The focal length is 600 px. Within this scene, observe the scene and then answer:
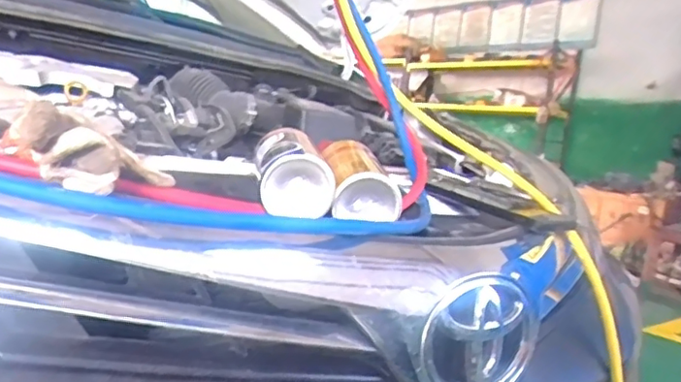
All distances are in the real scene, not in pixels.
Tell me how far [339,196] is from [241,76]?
2.843 ft

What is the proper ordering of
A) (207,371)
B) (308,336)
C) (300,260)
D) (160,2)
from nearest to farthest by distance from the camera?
1. (207,371)
2. (308,336)
3. (300,260)
4. (160,2)

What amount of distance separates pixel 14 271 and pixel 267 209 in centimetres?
17.4

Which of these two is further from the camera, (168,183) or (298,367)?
(168,183)

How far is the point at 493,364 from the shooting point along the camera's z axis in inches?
18.29

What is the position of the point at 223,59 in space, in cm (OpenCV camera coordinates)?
(-23.4, -26.4, 120.8)

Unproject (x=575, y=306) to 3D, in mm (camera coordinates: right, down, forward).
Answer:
(256, 126, 656)

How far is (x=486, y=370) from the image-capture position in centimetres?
46.4

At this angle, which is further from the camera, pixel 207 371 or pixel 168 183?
pixel 168 183

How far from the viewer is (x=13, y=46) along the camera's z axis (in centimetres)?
102.8

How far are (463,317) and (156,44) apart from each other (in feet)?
2.999

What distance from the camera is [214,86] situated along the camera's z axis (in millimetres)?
1129

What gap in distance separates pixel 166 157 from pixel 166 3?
2.063m

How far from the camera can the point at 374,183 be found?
0.476 meters

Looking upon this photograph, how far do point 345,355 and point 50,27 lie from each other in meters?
0.870

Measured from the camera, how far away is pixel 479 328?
1.502 ft

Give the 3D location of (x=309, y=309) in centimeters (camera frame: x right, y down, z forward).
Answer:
(-2.1, 8.0, 40.5)

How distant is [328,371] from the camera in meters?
0.404

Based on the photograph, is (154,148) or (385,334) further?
(154,148)

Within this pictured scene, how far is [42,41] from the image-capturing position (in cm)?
103.0

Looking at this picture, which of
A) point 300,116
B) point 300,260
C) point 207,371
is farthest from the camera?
point 300,116

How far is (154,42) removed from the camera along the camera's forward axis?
115.0cm

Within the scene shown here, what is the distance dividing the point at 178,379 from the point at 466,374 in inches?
8.71
